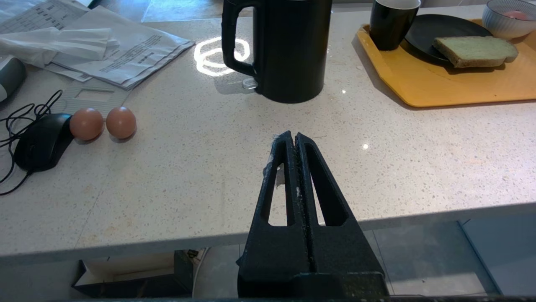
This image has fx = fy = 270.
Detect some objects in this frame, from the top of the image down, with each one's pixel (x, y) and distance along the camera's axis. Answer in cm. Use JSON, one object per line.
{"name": "brown egg", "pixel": [516, 14], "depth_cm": 62.1}
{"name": "white ribbed bowl", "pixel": [493, 19], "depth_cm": 60.0}
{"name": "black cup", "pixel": [390, 20], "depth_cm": 55.1}
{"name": "black plate", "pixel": [424, 28], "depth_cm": 64.0}
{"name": "black pitcher", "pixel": [291, 37], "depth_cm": 41.0}
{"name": "white paper sheet", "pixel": [142, 50], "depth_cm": 60.7}
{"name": "bread slice", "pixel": [463, 52], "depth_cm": 54.2}
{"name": "orange tray", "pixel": [418, 82], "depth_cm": 53.4}
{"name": "brown egg", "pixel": [121, 122], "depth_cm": 42.7}
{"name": "brown egg", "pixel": [86, 124], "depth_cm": 42.5}
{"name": "black computer mouse", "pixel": [40, 147], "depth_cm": 41.0}
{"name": "black open box", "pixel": [170, 274], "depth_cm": 91.3}

